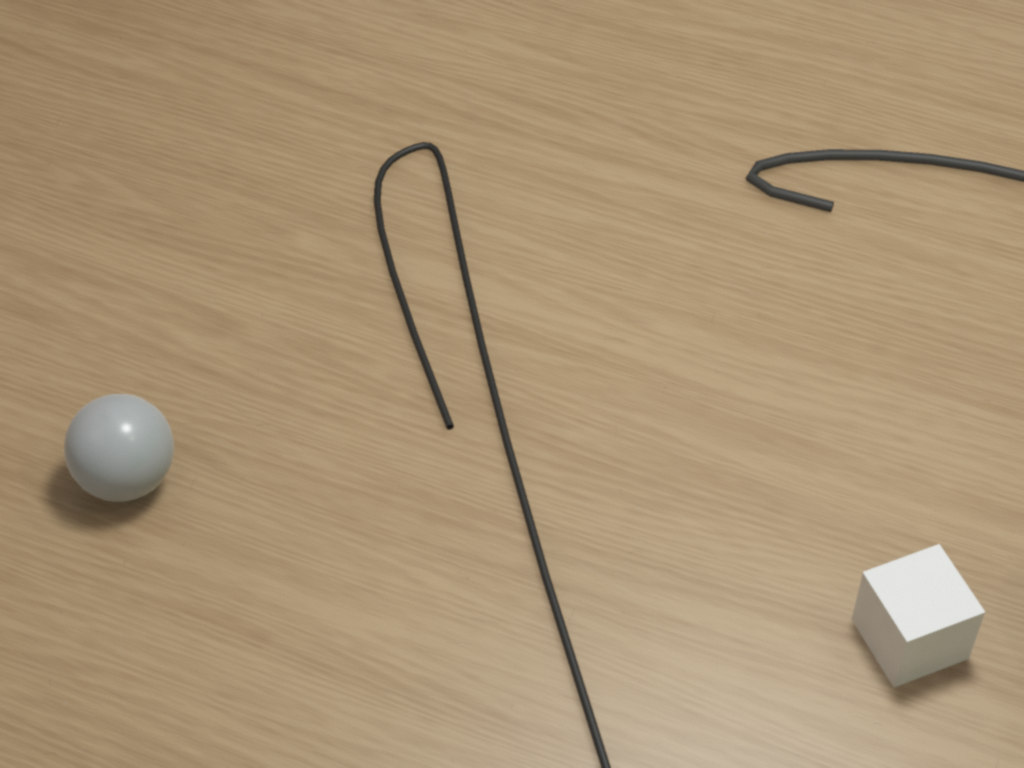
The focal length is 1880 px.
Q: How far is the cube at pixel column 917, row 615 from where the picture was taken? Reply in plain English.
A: That's 67.1 cm.
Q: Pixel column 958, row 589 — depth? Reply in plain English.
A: The camera is 67.8 cm from pixel column 958, row 589.
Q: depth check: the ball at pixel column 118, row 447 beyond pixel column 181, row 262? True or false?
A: false
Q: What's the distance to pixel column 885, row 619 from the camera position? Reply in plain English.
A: I'd estimate 67.7 cm.
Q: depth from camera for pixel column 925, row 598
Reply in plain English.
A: I'd say 67.5 cm.
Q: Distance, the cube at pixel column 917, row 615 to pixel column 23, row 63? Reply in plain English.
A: Estimated: 51.2 cm.
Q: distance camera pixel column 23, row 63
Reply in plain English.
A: It's roughly 91.3 cm from the lens.
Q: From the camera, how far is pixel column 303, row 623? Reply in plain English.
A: Around 70.8 cm.
